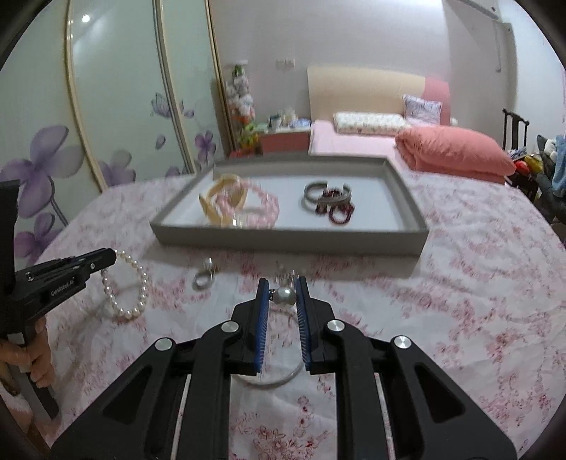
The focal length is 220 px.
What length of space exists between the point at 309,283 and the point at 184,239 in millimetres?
155

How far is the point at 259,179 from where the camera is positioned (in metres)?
0.375

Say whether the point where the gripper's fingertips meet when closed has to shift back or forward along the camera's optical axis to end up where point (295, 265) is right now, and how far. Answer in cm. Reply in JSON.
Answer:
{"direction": "forward", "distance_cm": 8.3}

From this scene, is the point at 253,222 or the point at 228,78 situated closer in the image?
the point at 253,222

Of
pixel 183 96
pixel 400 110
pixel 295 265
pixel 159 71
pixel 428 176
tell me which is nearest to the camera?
pixel 295 265

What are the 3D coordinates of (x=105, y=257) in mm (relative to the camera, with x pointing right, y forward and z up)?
(-182, 168, -28)

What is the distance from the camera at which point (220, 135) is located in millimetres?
1964

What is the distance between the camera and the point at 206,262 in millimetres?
216

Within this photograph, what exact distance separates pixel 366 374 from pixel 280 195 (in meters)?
0.291

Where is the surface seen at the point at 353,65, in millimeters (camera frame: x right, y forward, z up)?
(659, 1529, 1523)

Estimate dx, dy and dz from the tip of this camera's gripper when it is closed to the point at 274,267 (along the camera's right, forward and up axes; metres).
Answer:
(-0.009, 0.085, -0.001)

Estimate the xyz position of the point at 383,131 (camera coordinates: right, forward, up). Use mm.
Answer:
(791, 1451, 771)

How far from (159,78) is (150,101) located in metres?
0.212

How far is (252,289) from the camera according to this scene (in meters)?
0.195

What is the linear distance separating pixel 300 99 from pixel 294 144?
511 millimetres

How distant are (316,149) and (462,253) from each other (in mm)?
1275

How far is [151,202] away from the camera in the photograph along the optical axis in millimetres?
372

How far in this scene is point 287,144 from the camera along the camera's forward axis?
5.996ft

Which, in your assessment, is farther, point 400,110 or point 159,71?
point 400,110

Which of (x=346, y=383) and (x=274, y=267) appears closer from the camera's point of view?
(x=346, y=383)

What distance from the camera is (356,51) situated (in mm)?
1426

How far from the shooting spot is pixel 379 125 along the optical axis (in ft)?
4.740

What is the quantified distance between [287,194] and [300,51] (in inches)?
79.55

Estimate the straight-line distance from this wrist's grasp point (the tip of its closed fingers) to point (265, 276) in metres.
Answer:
0.079

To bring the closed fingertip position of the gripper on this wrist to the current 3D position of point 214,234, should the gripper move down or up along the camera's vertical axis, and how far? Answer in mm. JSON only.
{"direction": "up", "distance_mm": 32}

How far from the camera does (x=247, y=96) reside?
174.6 centimetres

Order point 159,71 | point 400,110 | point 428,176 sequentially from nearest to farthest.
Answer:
point 428,176 → point 159,71 → point 400,110
